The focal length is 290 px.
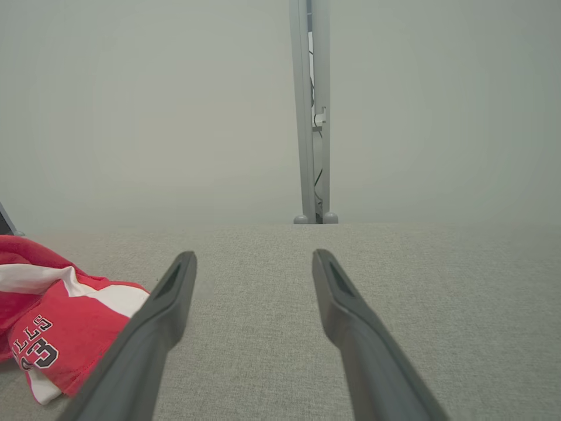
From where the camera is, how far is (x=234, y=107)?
680 millimetres

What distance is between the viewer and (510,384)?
0.20 metres

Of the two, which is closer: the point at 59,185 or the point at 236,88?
the point at 236,88

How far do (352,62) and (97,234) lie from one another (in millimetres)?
615

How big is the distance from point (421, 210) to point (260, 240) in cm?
49.1

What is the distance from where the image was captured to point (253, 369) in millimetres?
226

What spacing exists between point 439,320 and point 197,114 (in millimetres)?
638

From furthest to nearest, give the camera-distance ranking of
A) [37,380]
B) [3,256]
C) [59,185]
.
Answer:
[59,185], [3,256], [37,380]

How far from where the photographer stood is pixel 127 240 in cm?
47.1

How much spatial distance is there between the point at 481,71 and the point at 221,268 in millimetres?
635

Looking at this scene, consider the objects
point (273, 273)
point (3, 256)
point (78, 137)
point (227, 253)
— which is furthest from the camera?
point (78, 137)

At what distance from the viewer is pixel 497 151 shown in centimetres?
66.9

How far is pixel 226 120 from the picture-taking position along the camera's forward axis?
692mm

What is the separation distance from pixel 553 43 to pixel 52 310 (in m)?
0.89

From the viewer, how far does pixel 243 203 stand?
778 millimetres

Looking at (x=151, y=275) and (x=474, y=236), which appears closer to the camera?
(x=151, y=275)

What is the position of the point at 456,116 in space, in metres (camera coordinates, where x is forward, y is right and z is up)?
(0.651, 0.367, 0.197)

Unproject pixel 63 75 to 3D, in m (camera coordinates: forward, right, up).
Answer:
(0.668, -0.530, 0.334)

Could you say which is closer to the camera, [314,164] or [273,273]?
[273,273]

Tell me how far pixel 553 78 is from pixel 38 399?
3.028 feet

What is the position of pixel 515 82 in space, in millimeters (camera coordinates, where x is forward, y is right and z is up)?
(613, 459, 251)

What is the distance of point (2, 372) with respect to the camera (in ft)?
0.77

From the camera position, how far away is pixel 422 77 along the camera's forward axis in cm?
62.8
